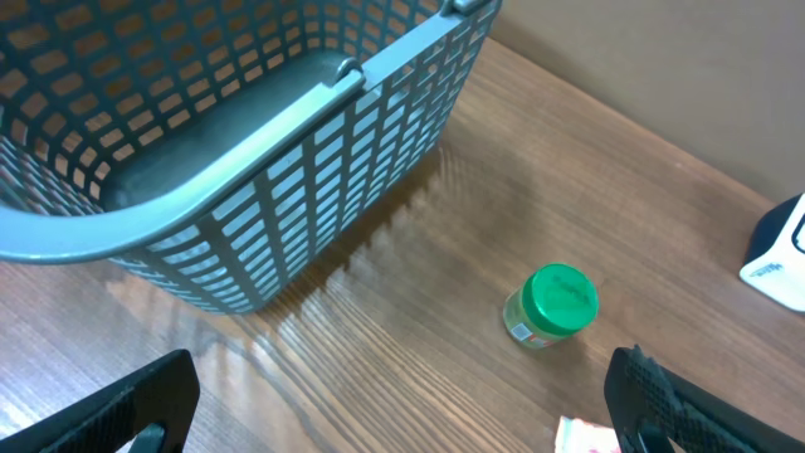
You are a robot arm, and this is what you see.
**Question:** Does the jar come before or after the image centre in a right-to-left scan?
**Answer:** before

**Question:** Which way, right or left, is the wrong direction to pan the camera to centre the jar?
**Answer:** left

